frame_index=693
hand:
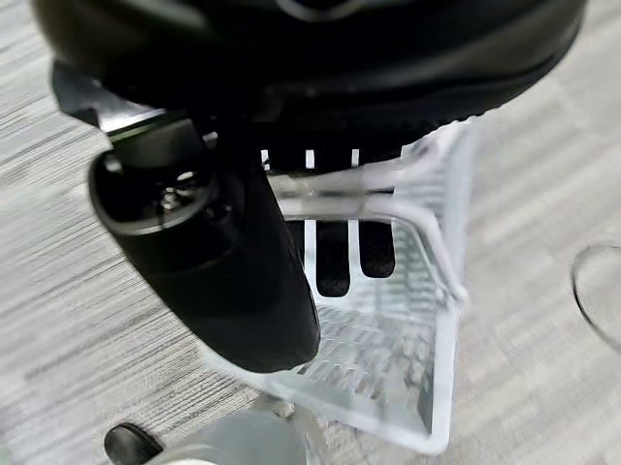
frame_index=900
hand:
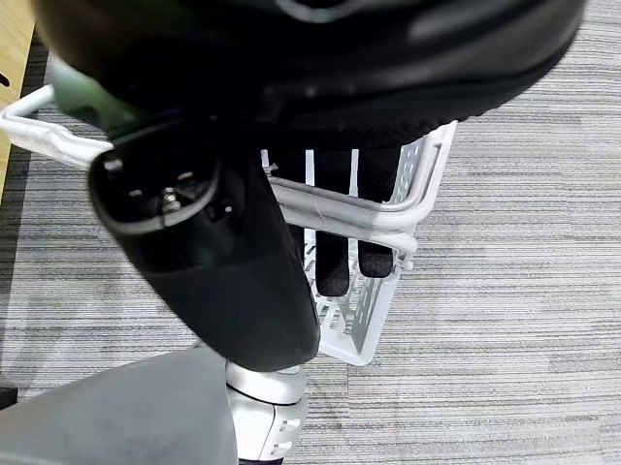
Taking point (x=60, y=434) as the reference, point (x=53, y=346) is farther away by 41.6 centimetres.
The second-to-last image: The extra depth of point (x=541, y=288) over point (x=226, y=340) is 51.8 centimetres.
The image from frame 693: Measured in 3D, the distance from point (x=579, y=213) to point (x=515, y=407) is 42.4 centimetres.
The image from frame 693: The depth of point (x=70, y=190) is 63.2 centimetres.
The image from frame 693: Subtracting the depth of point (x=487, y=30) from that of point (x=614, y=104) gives 63.0 centimetres.
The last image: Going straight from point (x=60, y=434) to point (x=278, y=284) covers 13.7 centimetres.
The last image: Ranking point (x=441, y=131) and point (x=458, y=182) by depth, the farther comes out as point (x=458, y=182).
